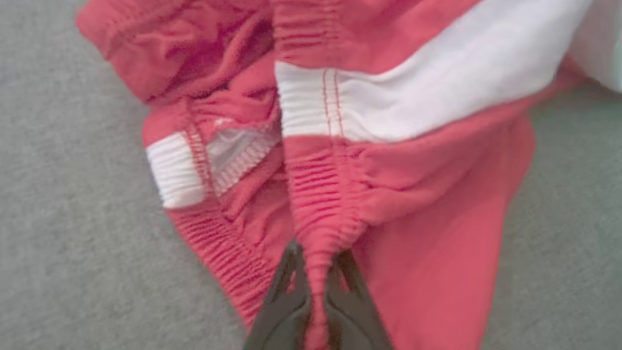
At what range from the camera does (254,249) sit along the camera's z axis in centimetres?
11.5

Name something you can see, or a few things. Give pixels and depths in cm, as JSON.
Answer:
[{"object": "waistband", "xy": [319, 211], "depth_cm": 9.6}]

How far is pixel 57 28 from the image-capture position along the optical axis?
0.159m

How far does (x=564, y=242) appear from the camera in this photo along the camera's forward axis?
15.9 cm

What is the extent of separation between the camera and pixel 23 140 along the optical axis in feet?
0.420

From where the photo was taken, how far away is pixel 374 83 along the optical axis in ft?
0.346

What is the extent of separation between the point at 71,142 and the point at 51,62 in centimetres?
4.2

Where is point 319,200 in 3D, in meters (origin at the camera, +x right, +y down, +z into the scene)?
(0.002, 0.007, 0.097)

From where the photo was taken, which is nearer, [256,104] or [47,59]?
[256,104]

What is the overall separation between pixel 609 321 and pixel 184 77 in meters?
0.200

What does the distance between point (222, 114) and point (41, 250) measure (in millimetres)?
71

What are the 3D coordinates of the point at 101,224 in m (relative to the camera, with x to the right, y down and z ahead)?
(-0.069, 0.016, 0.118)

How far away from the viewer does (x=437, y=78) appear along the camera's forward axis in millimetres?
104

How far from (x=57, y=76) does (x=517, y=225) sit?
20.0 centimetres

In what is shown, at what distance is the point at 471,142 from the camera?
10.5 cm

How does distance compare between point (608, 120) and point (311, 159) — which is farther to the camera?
point (608, 120)

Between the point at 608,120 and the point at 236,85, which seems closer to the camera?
the point at 236,85

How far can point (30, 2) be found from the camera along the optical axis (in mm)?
166
